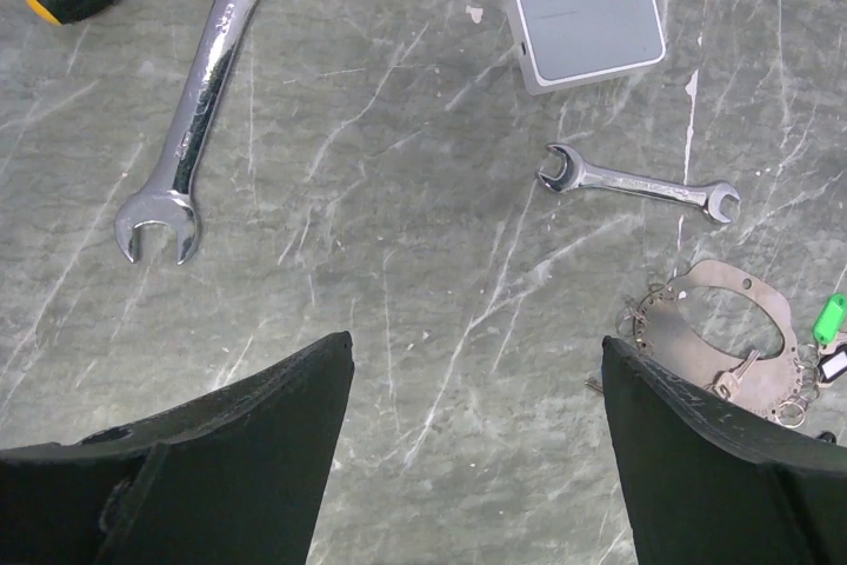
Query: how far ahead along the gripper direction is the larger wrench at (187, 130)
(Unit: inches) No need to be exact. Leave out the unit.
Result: 7
